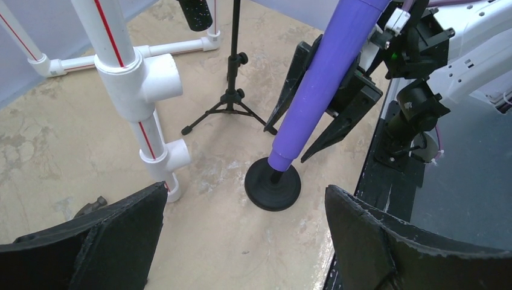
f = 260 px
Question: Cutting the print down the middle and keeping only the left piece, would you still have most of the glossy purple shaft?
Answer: no

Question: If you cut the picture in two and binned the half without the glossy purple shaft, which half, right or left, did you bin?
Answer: left

